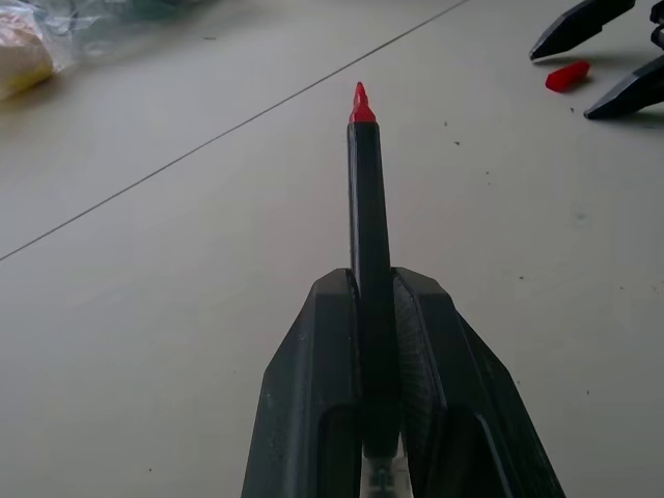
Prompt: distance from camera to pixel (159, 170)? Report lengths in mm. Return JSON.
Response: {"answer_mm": 234}

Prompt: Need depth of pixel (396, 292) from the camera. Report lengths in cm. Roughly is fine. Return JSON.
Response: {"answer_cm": 9}

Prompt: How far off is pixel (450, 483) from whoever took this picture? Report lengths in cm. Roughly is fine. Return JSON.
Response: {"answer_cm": 6}

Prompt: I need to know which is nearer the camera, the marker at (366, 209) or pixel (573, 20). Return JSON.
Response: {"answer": "marker at (366, 209)"}

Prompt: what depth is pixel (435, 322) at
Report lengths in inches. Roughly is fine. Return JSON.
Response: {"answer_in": 3}

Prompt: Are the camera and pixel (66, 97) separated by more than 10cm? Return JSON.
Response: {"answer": true}

